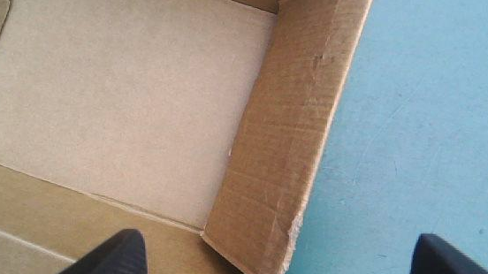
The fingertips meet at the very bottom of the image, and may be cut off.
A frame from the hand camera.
Straight-line range from the fingertips to the box at pixel column 167, row 86: 0.238 m.
